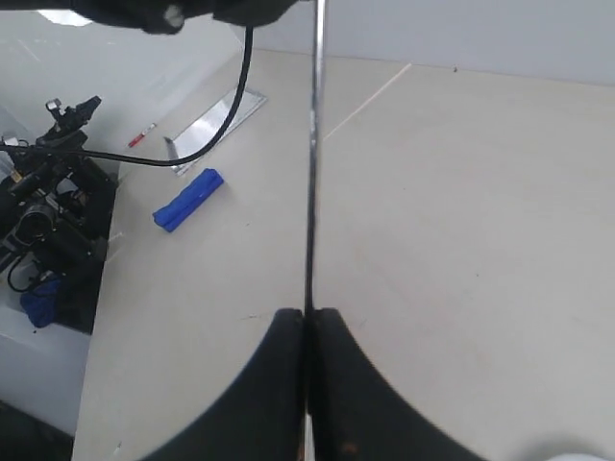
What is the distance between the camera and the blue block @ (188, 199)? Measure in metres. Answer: Around 0.893 m.
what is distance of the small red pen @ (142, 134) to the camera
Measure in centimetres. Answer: It's about 189.8 cm away.
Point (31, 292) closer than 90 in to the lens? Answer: Yes.
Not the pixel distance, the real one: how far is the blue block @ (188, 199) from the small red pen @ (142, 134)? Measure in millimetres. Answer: Roughly 1130 mm in a straight line.
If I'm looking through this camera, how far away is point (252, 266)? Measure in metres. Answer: 0.615 m, roughly.
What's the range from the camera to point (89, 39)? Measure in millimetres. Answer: 1779 mm from the camera.
